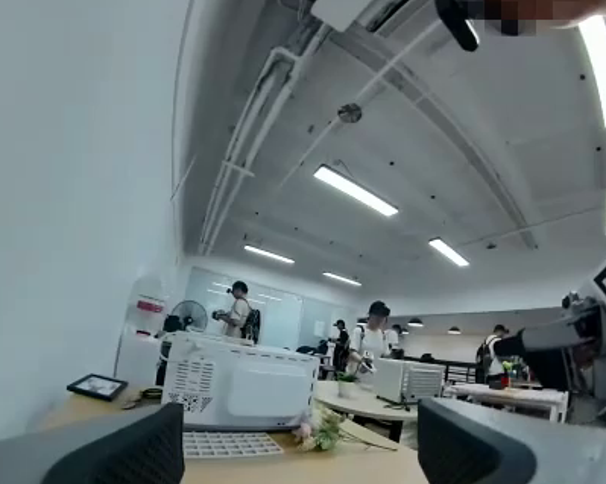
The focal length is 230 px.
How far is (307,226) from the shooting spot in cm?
549.1

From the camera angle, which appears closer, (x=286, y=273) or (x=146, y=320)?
(x=146, y=320)

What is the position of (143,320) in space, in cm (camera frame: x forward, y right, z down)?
(143.2, -119.4, 53.7)

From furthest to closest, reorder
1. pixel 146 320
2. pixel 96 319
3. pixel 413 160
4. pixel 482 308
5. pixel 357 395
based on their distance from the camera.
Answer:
pixel 482 308, pixel 413 160, pixel 146 320, pixel 357 395, pixel 96 319

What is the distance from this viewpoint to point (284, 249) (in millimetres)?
5989

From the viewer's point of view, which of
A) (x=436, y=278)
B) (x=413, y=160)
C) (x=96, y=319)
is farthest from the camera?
(x=436, y=278)

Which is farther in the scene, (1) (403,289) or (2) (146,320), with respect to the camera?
(1) (403,289)

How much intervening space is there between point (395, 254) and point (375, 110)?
3.971 m

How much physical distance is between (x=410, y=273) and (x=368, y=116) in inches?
177.90

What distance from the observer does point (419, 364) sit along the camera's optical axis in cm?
121.9

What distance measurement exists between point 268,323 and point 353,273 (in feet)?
8.882

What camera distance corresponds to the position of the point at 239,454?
1.256 ft

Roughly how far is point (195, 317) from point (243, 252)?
1.963m

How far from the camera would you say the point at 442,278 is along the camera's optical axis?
205.16 inches

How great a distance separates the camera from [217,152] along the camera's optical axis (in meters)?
3.402

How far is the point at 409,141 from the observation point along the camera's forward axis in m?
2.854

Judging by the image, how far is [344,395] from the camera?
4.038ft

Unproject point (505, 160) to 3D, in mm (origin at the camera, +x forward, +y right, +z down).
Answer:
(2396, 2563, -1191)

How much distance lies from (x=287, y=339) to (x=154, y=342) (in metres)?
3.941

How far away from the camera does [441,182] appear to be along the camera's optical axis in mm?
3315

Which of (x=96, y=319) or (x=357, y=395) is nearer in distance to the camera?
(x=96, y=319)

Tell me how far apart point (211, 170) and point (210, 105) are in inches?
64.47

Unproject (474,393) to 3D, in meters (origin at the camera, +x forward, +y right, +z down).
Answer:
(1.852, 1.992, 1.637)
